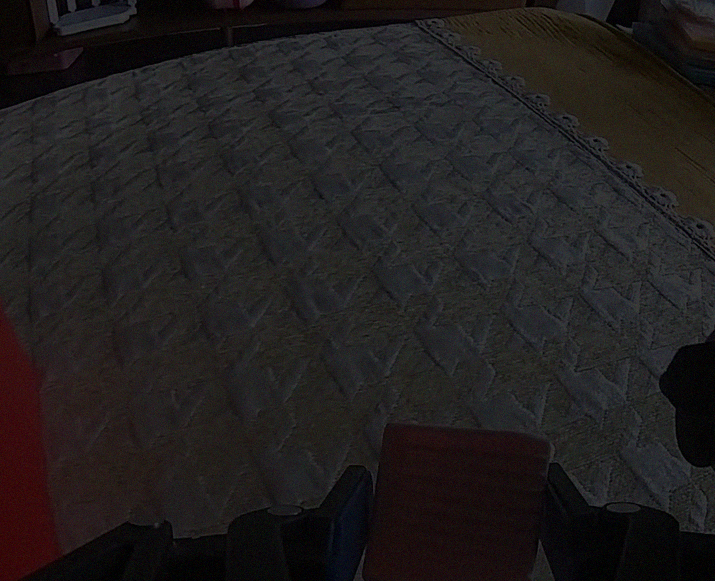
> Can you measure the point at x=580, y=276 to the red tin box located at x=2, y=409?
About 274 mm
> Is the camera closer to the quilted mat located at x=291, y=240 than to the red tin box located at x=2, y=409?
No
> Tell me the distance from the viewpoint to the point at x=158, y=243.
About 334 mm
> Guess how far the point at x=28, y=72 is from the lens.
About 1693 mm
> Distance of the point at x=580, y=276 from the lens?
About 312 mm
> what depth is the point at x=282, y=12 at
About 1533 mm
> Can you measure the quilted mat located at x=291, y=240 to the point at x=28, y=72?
About 1813 mm
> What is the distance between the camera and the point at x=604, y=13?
About 1626 mm
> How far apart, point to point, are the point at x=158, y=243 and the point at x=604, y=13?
About 1720 mm
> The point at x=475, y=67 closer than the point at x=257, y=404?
No
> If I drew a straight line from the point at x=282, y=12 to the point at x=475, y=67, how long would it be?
About 1201 mm
